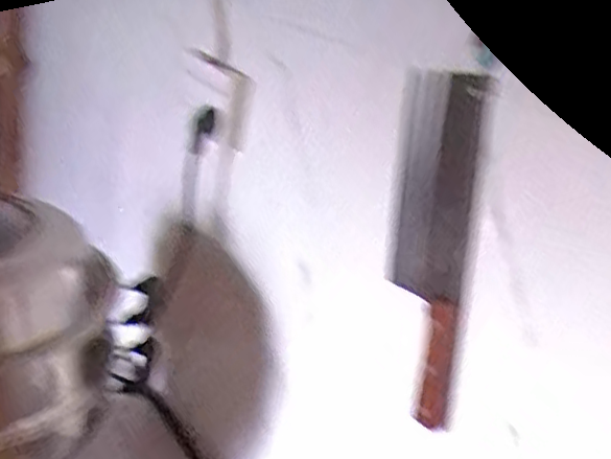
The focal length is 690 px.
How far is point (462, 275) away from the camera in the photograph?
57.2 cm

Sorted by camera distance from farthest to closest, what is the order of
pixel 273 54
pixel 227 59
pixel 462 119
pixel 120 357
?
pixel 120 357
pixel 227 59
pixel 273 54
pixel 462 119

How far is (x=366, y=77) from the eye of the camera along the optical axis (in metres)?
0.75

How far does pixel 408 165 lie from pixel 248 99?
0.28 meters

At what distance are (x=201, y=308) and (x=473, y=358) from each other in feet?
1.65

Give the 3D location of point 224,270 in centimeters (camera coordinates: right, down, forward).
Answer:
(-11.2, 5.6, 95.6)

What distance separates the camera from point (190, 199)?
2.871ft

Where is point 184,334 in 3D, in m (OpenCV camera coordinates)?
(-0.176, 0.152, 1.006)

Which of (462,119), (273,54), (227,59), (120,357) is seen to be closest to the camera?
(462,119)

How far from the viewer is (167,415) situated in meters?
0.90

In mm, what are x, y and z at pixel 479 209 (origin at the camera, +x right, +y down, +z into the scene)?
(139, -16, 550)

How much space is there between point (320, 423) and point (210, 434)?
174 millimetres

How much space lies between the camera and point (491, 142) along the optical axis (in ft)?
1.76

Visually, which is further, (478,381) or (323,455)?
(323,455)

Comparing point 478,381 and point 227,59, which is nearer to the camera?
point 478,381

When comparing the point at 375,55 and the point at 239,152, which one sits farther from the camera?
the point at 239,152

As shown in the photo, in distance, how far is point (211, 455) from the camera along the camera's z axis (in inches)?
38.40

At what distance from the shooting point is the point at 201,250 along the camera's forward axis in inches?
36.59

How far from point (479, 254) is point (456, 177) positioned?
0.07m

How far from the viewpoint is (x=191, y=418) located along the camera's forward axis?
926 millimetres

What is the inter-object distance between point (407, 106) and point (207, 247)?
0.41 metres

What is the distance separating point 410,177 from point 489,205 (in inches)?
3.49

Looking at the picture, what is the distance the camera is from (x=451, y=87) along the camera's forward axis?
57.3 centimetres
